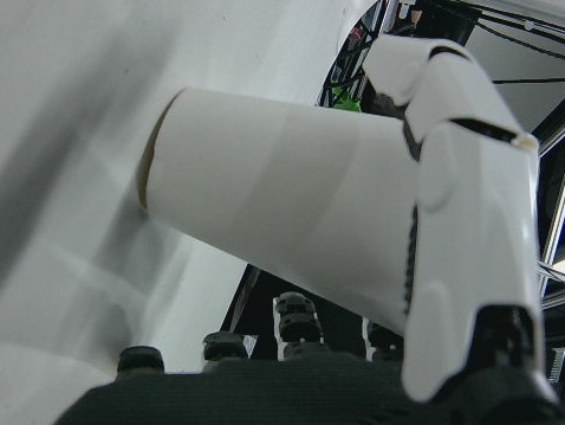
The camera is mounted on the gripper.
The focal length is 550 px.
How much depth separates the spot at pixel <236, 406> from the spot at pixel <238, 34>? 14.7 cm.
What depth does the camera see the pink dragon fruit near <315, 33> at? Not in frame.
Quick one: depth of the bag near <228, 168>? Can't see any bag.
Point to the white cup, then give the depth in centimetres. <285, 221>, 16.8 cm
